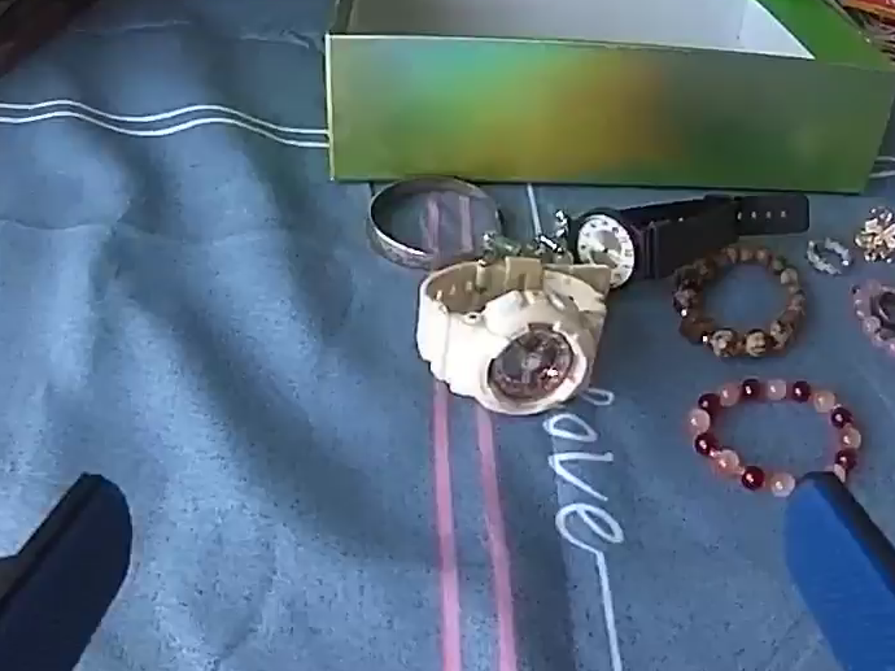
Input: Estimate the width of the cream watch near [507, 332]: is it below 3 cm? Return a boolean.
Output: false
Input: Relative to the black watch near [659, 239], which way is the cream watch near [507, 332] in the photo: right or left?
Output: left
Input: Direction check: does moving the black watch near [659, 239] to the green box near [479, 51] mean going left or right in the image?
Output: left
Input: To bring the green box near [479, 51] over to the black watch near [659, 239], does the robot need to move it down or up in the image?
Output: down
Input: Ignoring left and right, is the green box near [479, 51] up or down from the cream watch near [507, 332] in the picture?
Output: up
